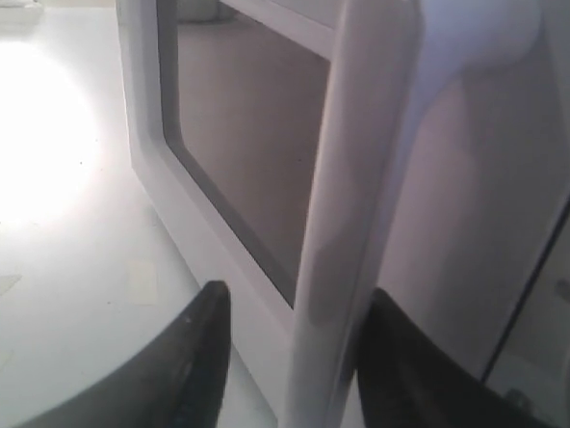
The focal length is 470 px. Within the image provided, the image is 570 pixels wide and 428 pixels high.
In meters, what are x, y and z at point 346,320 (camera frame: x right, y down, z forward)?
(0.014, 0.024, 0.109)

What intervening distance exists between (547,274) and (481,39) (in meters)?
0.046

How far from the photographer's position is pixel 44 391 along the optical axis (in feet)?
0.852

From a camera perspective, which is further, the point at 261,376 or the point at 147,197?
the point at 147,197

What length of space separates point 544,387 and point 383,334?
0.113ft

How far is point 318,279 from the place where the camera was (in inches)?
4.25

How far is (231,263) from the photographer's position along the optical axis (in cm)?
26.2

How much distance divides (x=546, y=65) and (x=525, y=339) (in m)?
0.054

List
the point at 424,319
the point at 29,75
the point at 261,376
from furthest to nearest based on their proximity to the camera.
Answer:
the point at 29,75 > the point at 261,376 > the point at 424,319

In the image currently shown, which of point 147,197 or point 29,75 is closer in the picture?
point 147,197

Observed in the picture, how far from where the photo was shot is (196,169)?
326mm

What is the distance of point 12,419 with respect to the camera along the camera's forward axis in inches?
9.66

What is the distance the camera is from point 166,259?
352 millimetres

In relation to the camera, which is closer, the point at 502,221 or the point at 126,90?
the point at 502,221

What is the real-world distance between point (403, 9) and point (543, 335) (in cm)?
6.8

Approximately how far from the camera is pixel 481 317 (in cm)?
10.5

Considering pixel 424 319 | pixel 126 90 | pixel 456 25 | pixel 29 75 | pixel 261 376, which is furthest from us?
pixel 29 75

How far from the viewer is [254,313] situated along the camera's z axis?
246mm

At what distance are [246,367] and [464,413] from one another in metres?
0.229

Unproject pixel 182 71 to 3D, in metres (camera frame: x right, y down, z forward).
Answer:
(-0.069, -0.095, 0.317)

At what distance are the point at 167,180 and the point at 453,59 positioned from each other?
10.99 inches

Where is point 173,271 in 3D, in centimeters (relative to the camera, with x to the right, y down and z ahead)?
(-7.9, 4.1, 34.3)

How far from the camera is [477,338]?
4.26 inches
